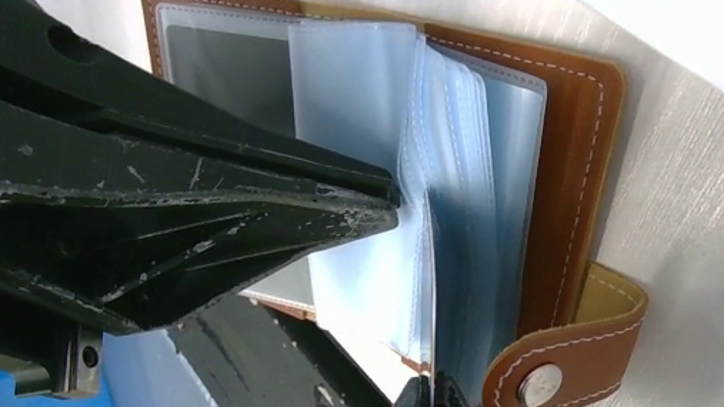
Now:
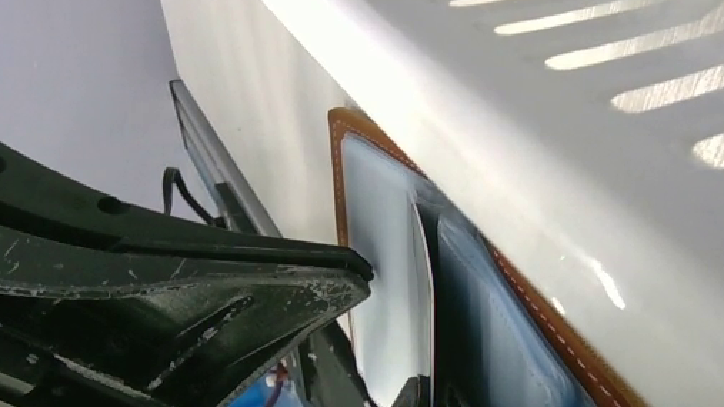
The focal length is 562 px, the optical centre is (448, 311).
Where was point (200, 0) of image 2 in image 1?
out of view
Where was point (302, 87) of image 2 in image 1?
out of view
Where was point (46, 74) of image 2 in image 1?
out of view
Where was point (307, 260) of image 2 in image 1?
moved
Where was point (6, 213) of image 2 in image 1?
out of view
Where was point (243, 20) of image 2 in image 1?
out of view
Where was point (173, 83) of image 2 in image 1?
out of view
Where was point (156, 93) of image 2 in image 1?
out of view
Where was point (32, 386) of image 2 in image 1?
out of view
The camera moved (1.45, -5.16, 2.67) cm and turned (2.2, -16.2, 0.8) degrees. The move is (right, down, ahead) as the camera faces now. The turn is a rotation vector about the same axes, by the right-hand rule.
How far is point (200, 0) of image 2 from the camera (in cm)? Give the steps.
In image 1: out of view, so can't triangulate
Estimated depth: about 33.2 cm
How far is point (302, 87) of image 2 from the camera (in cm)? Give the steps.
In image 1: out of view, so can't triangulate
Estimated depth: about 21.6 cm
